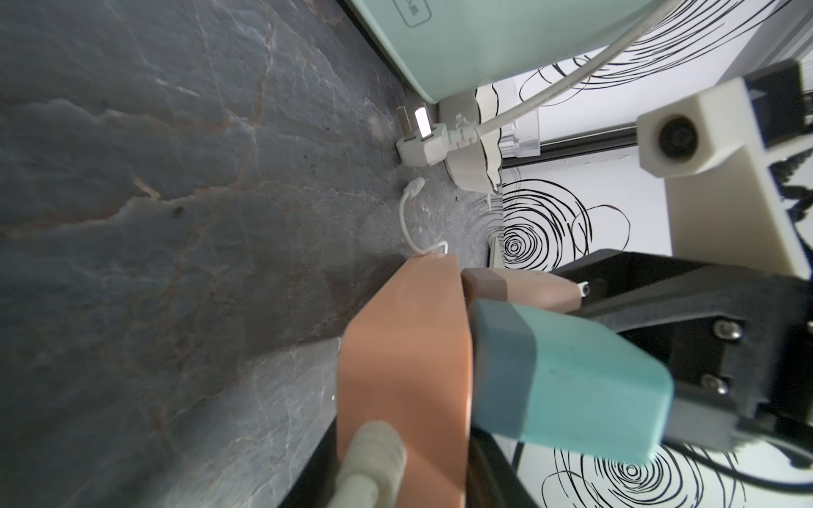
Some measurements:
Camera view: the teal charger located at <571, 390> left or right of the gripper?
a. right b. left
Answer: a
